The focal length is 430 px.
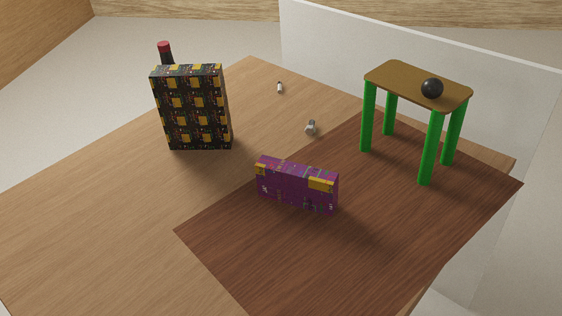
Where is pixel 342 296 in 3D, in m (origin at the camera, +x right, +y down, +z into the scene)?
(0.109, 0.245, 0.762)

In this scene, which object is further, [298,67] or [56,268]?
[298,67]

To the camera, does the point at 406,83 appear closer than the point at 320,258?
No

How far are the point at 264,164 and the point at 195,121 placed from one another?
242mm

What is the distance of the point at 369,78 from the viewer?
927 millimetres

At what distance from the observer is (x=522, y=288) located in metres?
1.73

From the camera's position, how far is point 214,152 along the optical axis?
3.565ft

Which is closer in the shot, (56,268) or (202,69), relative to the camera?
(56,268)

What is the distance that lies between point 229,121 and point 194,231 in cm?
30.4

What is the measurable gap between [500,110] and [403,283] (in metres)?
0.63

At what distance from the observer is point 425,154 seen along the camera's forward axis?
90.1 cm

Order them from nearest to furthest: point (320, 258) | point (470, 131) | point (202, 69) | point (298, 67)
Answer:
point (320, 258) < point (202, 69) < point (470, 131) < point (298, 67)

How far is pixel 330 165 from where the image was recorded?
102.3 cm

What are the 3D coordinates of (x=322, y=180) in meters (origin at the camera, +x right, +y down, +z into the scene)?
(0.081, 0.045, 0.852)

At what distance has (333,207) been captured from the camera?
89.3 centimetres

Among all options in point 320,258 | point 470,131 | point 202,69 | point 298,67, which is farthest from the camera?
point 298,67

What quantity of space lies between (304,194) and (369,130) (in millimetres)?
241

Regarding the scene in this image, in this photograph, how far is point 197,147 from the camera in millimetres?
1091

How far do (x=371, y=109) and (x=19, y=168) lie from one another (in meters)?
2.29

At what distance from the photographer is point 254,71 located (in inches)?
54.33

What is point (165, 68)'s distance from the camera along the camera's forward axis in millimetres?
987

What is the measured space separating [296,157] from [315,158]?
45 mm

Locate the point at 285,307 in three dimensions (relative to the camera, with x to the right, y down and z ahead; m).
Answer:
(0.008, 0.262, 0.752)
